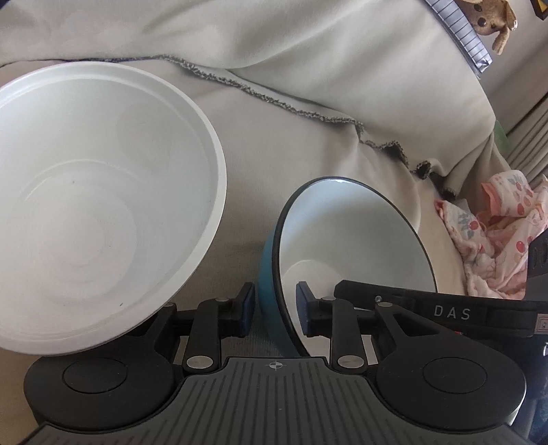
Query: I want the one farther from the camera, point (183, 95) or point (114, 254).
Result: point (114, 254)
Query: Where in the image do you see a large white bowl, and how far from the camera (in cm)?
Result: (102, 205), 14.3 cm
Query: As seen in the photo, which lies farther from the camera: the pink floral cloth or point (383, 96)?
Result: pink floral cloth
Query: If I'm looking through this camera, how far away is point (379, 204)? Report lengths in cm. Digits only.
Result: 17.1
